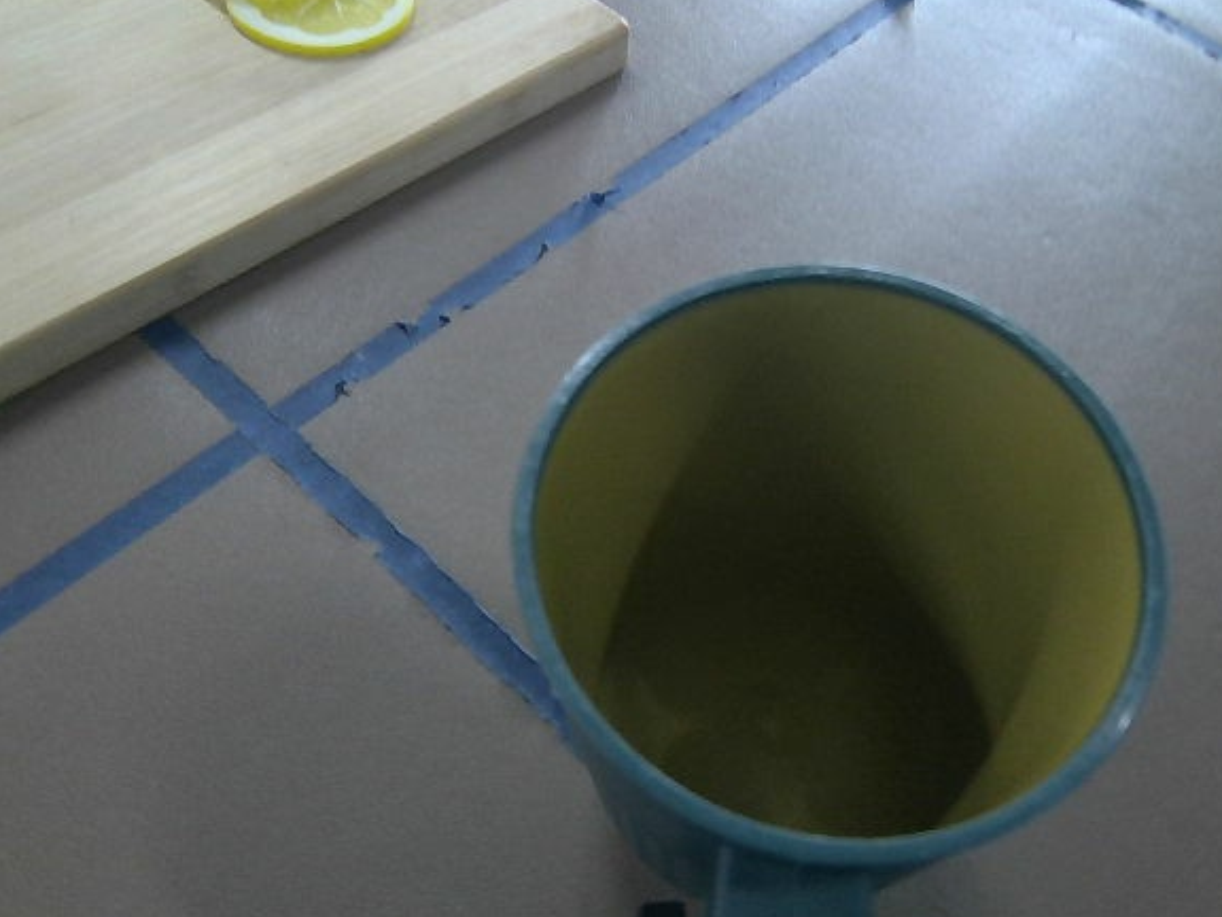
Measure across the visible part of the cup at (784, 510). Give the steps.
Actual size ~ 7.4 cm
Edges: (644, 315), (1011, 827)
Size in pixels = sqrt((1011 - 644)**2 + (827 - 315)**2) = 630 px
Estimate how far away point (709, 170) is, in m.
0.331
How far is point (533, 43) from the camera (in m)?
0.331
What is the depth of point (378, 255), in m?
0.289
